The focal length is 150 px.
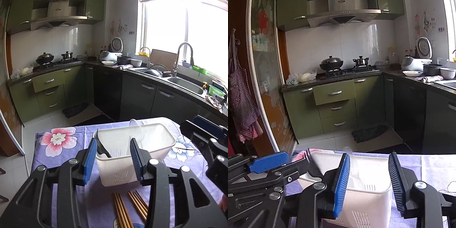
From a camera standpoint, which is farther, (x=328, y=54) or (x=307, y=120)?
(x=328, y=54)

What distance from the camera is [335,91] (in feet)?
5.614

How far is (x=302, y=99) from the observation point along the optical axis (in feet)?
5.899

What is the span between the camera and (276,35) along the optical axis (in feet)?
5.494

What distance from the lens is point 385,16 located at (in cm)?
185.1

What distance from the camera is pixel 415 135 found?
1.279 meters

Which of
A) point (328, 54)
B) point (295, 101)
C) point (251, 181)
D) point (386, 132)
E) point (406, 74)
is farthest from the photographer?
point (328, 54)

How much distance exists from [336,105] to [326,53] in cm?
88.8

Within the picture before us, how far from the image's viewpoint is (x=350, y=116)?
1957mm

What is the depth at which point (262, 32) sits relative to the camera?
4.183ft

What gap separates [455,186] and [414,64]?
53.30 inches

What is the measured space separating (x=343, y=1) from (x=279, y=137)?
1922mm

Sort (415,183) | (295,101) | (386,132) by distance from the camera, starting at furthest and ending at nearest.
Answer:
(386,132) > (295,101) > (415,183)

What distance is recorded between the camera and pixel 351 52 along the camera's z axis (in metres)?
2.189

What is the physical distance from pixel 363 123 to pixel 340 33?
1.440m

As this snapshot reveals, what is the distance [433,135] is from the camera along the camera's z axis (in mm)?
953

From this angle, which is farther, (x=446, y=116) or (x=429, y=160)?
(x=446, y=116)

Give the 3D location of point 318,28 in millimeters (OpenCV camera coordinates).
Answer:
(-411, -1324, 2006)

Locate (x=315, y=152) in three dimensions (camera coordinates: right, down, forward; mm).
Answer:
(-47, 66, 249)

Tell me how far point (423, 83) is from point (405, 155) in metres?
0.768

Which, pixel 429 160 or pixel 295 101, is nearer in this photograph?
pixel 429 160

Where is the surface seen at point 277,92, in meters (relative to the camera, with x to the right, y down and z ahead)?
(-0.787, -0.263, 1.674)

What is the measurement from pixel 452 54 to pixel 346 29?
1.570 m
